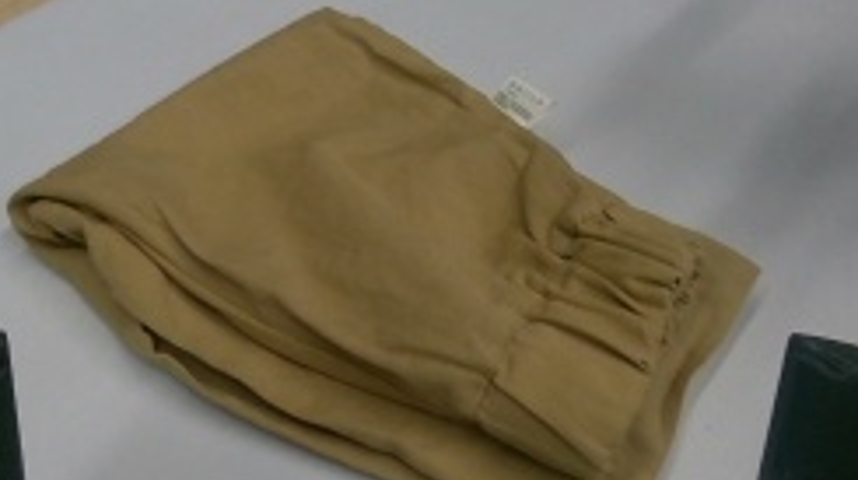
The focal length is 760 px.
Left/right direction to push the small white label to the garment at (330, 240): left.
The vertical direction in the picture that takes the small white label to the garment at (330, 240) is down.
